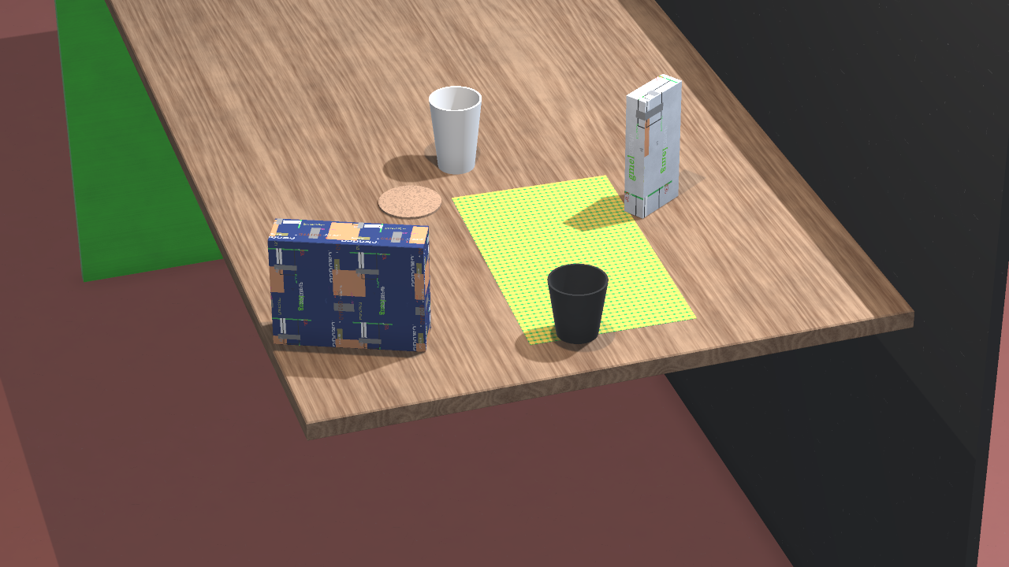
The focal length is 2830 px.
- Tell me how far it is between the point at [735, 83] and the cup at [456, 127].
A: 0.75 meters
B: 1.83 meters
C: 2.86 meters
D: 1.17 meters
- A: 0.75 meters
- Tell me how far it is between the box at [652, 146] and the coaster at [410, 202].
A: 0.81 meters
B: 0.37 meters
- B: 0.37 meters
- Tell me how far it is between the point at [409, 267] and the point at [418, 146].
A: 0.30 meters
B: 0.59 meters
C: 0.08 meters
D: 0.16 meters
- B: 0.59 meters
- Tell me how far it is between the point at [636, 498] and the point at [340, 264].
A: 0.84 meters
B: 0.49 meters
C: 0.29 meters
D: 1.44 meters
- D: 1.44 meters
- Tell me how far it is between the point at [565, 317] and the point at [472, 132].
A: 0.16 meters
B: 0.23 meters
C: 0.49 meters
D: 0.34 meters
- C: 0.49 meters
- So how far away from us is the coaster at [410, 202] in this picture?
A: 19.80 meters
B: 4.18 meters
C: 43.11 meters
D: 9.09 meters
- B: 4.18 meters
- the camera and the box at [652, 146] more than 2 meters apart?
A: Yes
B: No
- A: Yes
